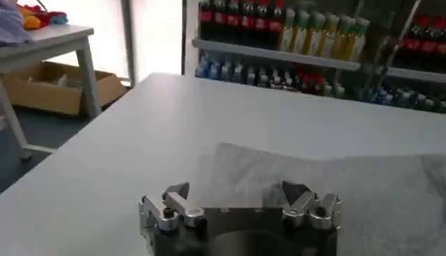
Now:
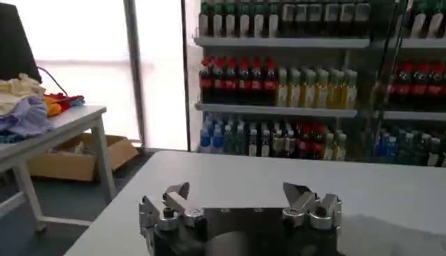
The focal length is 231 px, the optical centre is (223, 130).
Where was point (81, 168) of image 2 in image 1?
[66, 100]
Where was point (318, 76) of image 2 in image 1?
[328, 20]
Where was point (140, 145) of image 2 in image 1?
[129, 83]
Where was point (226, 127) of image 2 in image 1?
[223, 69]
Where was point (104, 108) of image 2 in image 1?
[91, 30]
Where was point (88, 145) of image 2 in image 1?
[72, 78]
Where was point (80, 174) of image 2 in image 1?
[65, 107]
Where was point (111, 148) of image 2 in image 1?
[99, 83]
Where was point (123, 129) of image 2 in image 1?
[111, 63]
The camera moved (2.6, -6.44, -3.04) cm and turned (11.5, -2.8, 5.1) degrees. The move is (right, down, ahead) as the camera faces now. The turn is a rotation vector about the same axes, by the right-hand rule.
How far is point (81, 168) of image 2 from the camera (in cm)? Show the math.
In image 1: (66, 100)
Lens distortion: small
Without the rotation = (66, 100) rotated by (-11.5, 2.8, -5.1) degrees = (82, 160)
Shift in y = 160 - 168 = -8 px, too small to triangulate
Depth ≈ 174.2 cm
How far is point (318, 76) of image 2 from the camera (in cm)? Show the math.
In image 1: (328, 20)
Lens distortion: small
Without the rotation = (328, 20) rotated by (-11.5, 2.8, -5.1) degrees = (326, 62)
Shift in y = 62 - 76 = -14 px
Pixels from centre = 62 - 130 = -68 px
Depth = (focal length * move down - pixels from centre * move ahead) / shift = (231 * (-6.44) - (-68) * (-3.04)) / (-14) = (-1487.64 - 206.72) / (-14) = -1694.36 / (-14) = 121.0 cm
